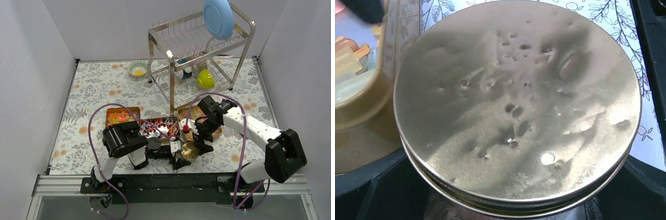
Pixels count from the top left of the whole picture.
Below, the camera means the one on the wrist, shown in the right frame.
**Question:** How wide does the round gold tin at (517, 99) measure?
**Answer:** approximately 7.7 cm

